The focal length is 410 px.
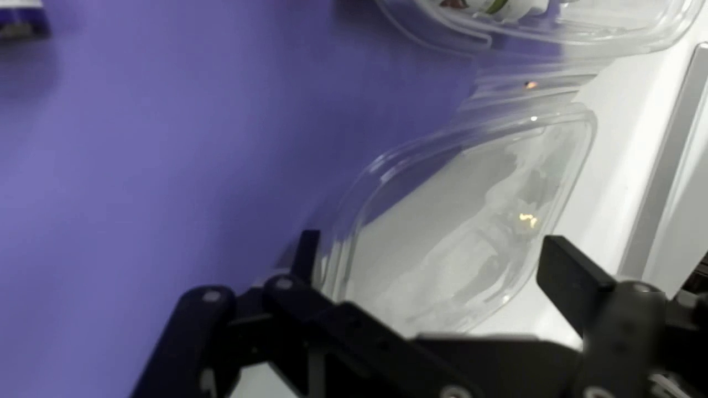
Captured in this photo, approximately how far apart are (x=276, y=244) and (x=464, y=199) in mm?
112

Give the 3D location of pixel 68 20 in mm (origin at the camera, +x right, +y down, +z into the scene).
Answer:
(-77, -48, 109)

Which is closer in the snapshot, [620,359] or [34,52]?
[620,359]

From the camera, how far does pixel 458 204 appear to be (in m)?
0.22

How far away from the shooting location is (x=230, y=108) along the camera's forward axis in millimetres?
139

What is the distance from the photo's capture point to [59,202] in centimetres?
11.9

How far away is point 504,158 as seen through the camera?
0.24 metres

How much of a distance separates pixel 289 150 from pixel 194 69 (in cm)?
4.3

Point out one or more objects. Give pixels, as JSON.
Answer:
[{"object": "thin see-through lid", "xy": [453, 238]}, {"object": "ridged clear strip", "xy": [522, 89]}]

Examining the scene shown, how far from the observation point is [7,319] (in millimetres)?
120

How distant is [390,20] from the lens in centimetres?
16.5

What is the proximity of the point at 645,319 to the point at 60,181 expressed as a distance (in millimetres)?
159

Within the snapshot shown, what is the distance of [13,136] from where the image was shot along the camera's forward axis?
0.358 ft

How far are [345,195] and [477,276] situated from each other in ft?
0.40

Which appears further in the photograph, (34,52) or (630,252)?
(630,252)

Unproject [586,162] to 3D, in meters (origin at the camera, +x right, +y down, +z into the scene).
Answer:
(0.166, -0.028, 0.293)

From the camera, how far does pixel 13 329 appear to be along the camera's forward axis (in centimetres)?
12.2

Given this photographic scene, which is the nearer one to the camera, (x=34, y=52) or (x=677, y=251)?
(x=34, y=52)
